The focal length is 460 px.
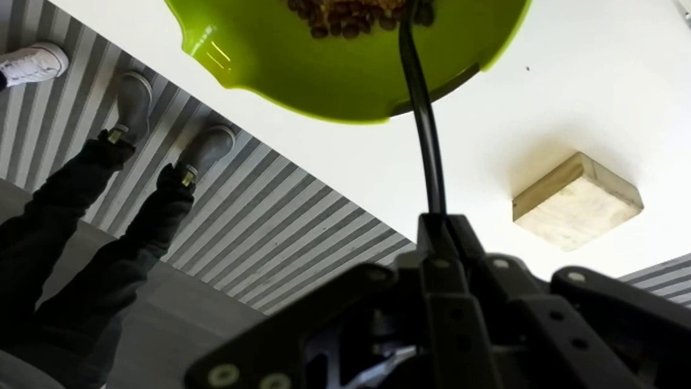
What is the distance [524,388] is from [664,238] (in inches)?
16.39

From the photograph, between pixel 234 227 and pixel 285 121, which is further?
pixel 234 227

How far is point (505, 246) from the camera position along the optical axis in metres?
0.459

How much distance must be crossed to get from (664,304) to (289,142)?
346 mm

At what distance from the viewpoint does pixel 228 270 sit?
7.299 feet

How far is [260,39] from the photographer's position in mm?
291

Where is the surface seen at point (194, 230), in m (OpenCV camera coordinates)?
(-0.653, 0.158, 2.020)

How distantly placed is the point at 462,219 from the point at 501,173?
0.252 metres

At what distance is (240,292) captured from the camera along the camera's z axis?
7.812 ft

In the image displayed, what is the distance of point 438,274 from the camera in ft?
0.396

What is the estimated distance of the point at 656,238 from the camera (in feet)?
1.349

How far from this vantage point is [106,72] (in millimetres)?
1421

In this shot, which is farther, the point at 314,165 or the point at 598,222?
the point at 314,165

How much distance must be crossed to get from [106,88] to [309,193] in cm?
72.9

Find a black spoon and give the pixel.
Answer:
(423,116)

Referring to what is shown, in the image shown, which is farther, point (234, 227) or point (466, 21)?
point (234, 227)

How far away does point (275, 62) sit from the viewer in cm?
29.3

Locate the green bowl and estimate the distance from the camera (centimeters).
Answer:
[300,89], 29.1 centimeters

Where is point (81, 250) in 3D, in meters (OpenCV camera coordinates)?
(-1.318, 0.280, 2.357)
